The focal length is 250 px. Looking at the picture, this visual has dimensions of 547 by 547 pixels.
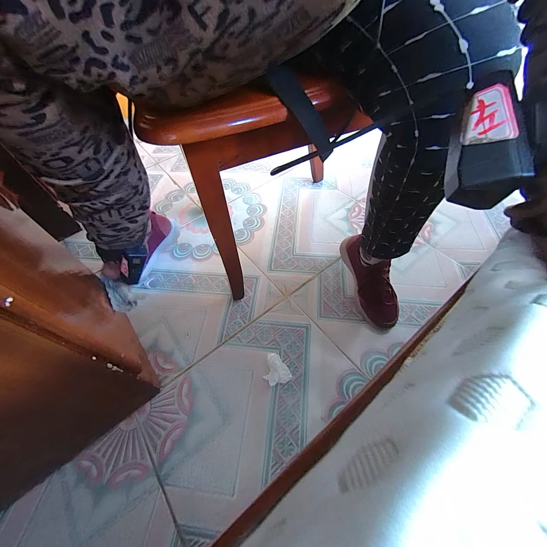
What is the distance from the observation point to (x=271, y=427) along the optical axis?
17.84 inches

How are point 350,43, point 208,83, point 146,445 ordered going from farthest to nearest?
1. point 146,445
2. point 350,43
3. point 208,83

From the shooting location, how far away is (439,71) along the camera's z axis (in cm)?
23.1

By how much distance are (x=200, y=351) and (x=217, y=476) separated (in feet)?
0.733

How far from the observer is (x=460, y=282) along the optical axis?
596mm

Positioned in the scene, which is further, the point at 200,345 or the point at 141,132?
the point at 200,345

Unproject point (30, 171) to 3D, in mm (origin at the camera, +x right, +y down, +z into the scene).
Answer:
(-255, -107, 258)

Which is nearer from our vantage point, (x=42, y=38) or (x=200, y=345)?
(x=42, y=38)

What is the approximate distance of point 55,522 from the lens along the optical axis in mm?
394

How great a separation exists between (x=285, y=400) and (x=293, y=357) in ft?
0.278

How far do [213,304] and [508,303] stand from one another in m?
0.569

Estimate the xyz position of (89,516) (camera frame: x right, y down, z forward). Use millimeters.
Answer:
(-296, 393, 396)

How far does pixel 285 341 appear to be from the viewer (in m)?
0.542

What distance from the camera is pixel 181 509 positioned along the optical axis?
39.4cm

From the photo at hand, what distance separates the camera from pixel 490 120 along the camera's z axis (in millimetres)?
132

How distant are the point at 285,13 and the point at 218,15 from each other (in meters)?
0.047

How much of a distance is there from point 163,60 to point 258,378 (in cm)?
49.1

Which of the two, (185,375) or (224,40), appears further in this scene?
(185,375)

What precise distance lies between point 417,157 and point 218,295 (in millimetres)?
492

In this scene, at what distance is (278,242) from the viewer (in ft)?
2.308

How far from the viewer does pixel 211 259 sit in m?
0.687

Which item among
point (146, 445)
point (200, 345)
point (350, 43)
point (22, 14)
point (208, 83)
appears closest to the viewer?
point (22, 14)

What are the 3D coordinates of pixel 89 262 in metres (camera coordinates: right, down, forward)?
(-0.539, -0.031, 0.719)
